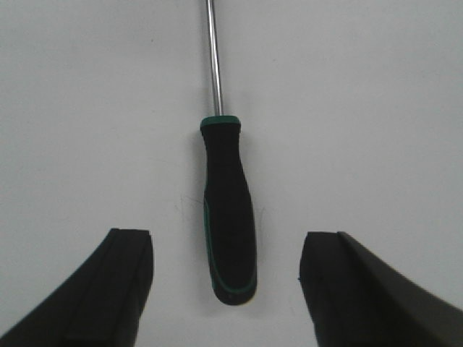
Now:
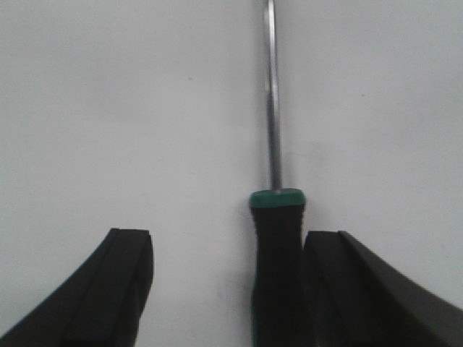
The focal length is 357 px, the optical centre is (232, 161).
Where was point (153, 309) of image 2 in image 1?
[120, 224]
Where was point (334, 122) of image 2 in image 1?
[257, 74]
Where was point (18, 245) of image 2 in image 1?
out of view
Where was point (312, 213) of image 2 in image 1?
[244, 140]
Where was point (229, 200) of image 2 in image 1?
[183, 132]
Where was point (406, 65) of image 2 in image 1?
[300, 37]
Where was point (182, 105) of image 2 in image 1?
[146, 60]
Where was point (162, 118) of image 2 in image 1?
[129, 70]
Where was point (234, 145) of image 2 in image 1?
[186, 91]
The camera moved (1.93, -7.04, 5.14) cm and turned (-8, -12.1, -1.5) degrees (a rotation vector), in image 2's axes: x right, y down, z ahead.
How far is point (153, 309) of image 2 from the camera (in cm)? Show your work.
Same point in image 1: (120, 224)
Lens distortion: small
Without the rotation = (120, 224) rotated by (8, 12.1, 1.5) degrees = (199, 170)
Shift in y = 170 - 309 = -139 px
Pixels from centre = 170 - 161 = 9 px
Depth = (focal length · move down - pixels from centre · move ahead) / shift = (357 · (-7.04) - 9 · 5.14) / (-139) = (-2513.28 - 46.26) / (-139) = -2559.54 / (-139) = 18.4 cm
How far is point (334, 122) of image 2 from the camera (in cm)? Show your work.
Same point in image 1: (257, 74)
Lens distortion: small
Without the rotation = (257, 74) rotated by (8, 12.1, 1.5) degrees = (341, 16)
Shift in y = 16 - 122 = -106 px
Pixels from centre = 16 - 161 = -145 px
Depth = (focal length · move down - pixels from centre · move ahead) / shift = (357 · (-7.04) - (-145) · 5.14) / (-106) = (-2513.28 - (-745.3)) / (-106) = -1767.98 / (-106) = 16.7 cm
